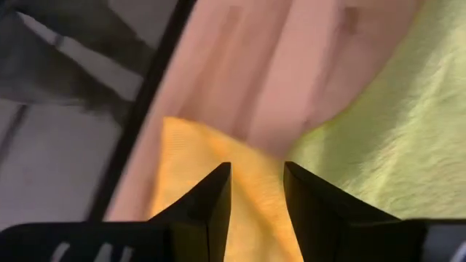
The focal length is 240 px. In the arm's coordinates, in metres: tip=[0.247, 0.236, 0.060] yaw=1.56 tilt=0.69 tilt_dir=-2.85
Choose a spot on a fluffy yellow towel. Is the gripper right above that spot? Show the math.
Fluffy yellow towel: pixel (198, 148)
Where the gripper would land: (273, 184)
Gap right in the picture: about -0.060 m
Gap up in the picture: about 0.030 m
Picture right, in the arm's axes = (cos(yaw), sin(yaw)) = (cos(1.56), sin(1.56)) = (0.011, 1.000)
Picture up, in the arm's axes = (-sin(yaw), cos(yaw)) = (-1.000, 0.011)
Move = gap right * picture right + gap up * picture up = -0.060 * (0.011, 1.000) + 0.030 * (-1.000, 0.011) = (-0.031, -0.060) m
Goal = tip + move = (0.247, 0.236) + (-0.031, -0.060) = (0.216, 0.176) m
Length of the move = sqrt((-0.031)^2 + (-0.060)^2) = 0.068 m
Lined up (within 0.02 m)? 0.068 >= 0.02, so no
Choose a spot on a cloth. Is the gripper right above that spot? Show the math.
Cloth: pixel (387, 151)
Where the gripper would land: (273, 184)
Gap right in the picture: about 0.082 m
Gap up in the picture: about 0.022 m
Picture right, in the arm's axes = (cos(yaw), sin(yaw)) = (cos(1.56), sin(1.56)) = (0.011, 1.000)
Picture up, in the arm's axes = (-sin(yaw), cos(yaw)) = (-1.000, 0.011)
Move = gap right * picture right + gap up * picture up = 0.082 * (0.011, 1.000) + 0.022 * (-1.000, 0.011) = (-0.021, 0.082) m
Goal = tip + move = (0.247, 0.236) + (-0.021, 0.082) = (0.226, 0.318) m
Length of the move = sqrt((-0.021)^2 + 0.082^2) = 0.085 m
Lined up (within 0.02 m)? 0.085 >= 0.02, so no
